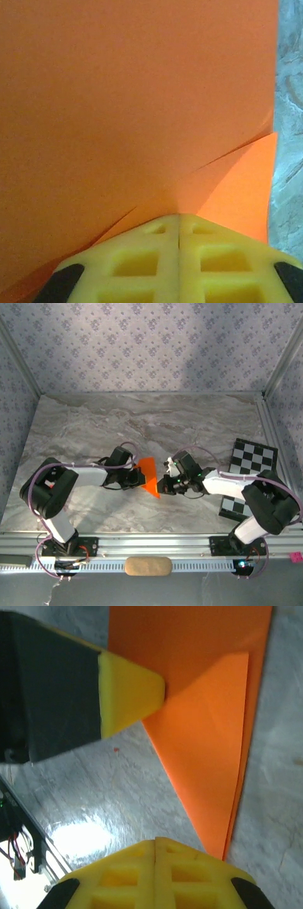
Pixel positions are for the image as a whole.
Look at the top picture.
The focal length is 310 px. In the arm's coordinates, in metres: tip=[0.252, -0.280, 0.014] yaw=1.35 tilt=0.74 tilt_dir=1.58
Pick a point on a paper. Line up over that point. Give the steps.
Paper: at (98, 70)
Spot straight below the gripper: (173, 230)
Gap right in the image ≈ -0.022 m
Gap up in the image ≈ 0.051 m
Image right, in the arm's axes = (cos(yaw), sin(yaw)) = (cos(1.35), sin(1.35)) = (0.219, 0.976)
Image up, in the arm's axes = (-sin(yaw), cos(yaw)) = (-0.976, 0.219)
Move = gap right × image right + gap up × image up = -0.022 × (0.219, 0.976) + 0.051 × (-0.976, 0.219) = (-0.055, -0.010) m
Goal = tip + move = (0.252, -0.280) + (-0.055, -0.010) = (0.197, -0.290) m
Distance to move = √((-0.055)² + (-0.010)²) = 0.056 m
Lined up already (within 0.02 m)? 0.056 ≥ 0.02, so no
